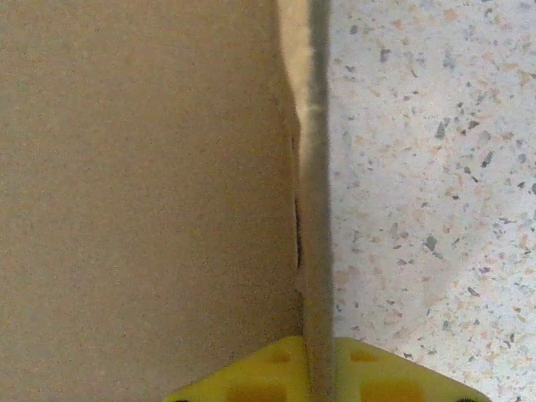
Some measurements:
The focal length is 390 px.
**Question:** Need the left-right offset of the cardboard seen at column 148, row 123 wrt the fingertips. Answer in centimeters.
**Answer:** left: 4.1 centimeters

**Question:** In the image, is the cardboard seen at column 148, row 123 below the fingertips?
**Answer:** no

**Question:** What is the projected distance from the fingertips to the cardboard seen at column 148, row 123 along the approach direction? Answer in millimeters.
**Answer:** about 22 millimeters

